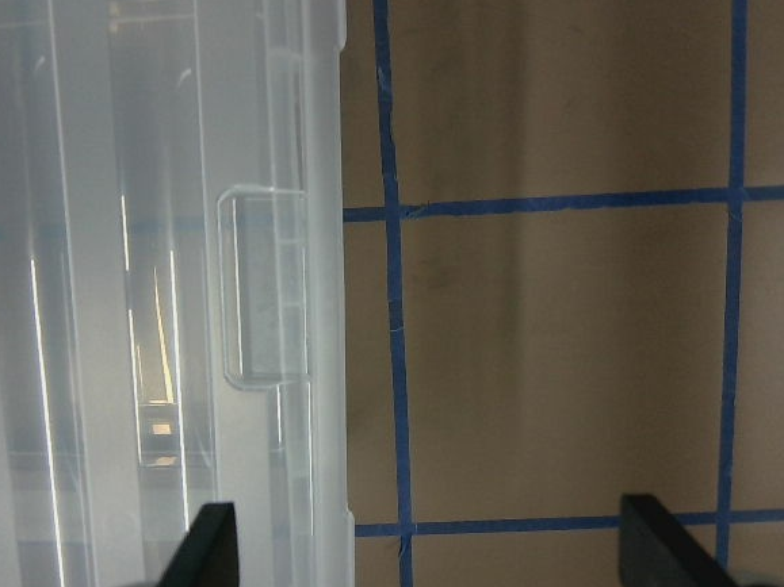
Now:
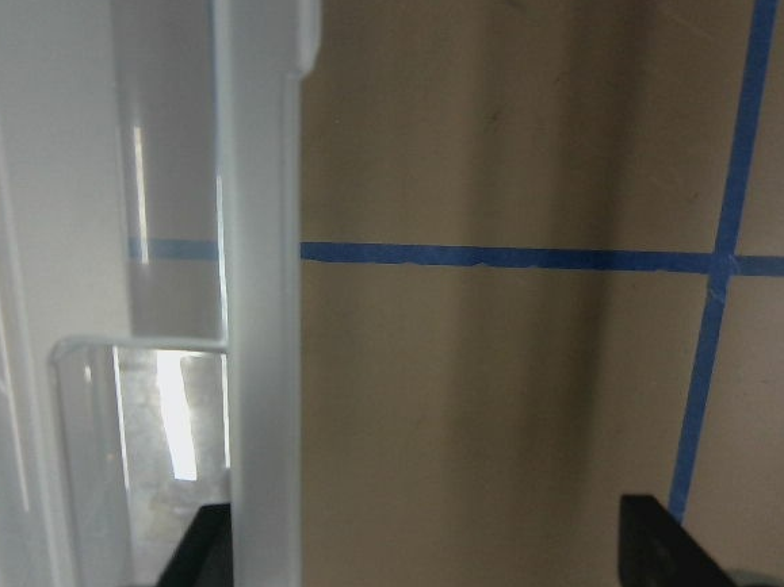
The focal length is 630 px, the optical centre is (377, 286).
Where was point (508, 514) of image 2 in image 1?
[602, 402]
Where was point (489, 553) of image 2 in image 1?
[590, 437]
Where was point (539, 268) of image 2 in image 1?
[608, 207]
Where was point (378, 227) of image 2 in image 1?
[493, 188]
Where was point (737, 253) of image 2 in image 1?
[745, 185]
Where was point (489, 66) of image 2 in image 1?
[562, 72]
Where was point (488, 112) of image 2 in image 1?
[564, 102]
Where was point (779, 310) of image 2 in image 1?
[780, 224]
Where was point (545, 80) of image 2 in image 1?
[600, 78]
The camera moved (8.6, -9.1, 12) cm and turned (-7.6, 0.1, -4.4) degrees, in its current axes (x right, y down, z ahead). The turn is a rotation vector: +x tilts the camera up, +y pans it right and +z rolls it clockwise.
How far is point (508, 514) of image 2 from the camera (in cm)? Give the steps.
Same point in image 1: (602, 402)
Lens distortion: small
Without the rotation = (602, 402) rotated by (7.6, -0.1, 4.4) degrees = (591, 334)
Shift in y = 334 - 514 = -180 px
Pixels from centre = 334 - 286 = 48 px
Depth = (focal length * move down - pixels from centre * move ahead) / shift = (630 * (-9.1) - 48 * 12) / (-180) = (-5733 - 576) / (-180) = -6309 / (-180) = 35.0 cm
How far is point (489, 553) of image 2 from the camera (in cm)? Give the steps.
Same point in image 1: (590, 437)
Lens distortion: small
Without the rotation = (590, 437) rotated by (7.6, -0.1, 4.4) degrees = (575, 366)
Shift in y = 366 - 553 = -187 px
Pixels from centre = 366 - 286 = 80 px
Depth = (focal length * move down - pixels from centre * move ahead) / shift = (630 * (-9.1) - 80 * 12) / (-187) = (-5733 - 960) / (-187) = -6693 / (-187) = 35.8 cm
